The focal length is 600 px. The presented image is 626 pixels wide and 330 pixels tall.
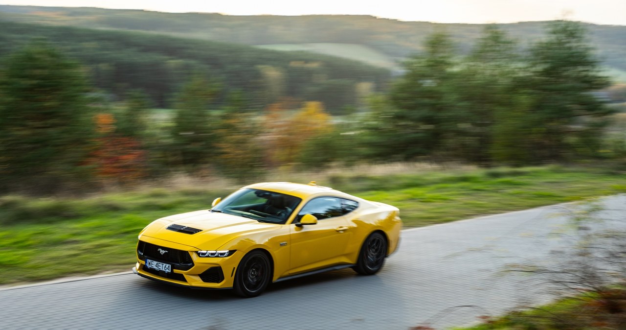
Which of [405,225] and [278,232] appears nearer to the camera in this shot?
[278,232]

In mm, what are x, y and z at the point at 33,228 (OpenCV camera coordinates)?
(-5513, 1257, 11906)

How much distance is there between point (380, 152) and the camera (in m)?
38.2

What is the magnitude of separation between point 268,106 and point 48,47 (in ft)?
82.1

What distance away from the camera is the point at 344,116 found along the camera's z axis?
142 feet

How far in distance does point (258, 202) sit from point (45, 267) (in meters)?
3.27

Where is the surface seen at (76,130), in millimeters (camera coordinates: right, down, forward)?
(-10077, -1466, 25719)

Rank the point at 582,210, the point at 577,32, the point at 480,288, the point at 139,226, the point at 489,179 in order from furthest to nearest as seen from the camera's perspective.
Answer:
the point at 577,32 → the point at 489,179 → the point at 139,226 → the point at 480,288 → the point at 582,210

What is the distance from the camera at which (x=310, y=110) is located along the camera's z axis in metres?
55.0

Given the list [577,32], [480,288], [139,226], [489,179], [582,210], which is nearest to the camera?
[582,210]

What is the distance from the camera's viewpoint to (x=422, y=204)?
1662cm

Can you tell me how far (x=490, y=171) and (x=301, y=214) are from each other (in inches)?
707

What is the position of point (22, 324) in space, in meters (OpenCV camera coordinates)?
(-2.95, 1.62, 6.14)

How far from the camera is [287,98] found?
56.7 metres

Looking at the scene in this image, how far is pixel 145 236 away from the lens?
762 centimetres

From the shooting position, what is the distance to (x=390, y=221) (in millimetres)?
9695

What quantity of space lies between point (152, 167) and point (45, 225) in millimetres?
25269

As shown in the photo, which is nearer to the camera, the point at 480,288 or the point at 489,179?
the point at 480,288

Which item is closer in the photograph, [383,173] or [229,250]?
[229,250]

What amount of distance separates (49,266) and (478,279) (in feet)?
20.8

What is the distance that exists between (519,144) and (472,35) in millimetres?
10538

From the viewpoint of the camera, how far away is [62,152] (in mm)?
25141

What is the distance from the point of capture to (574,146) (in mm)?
36250
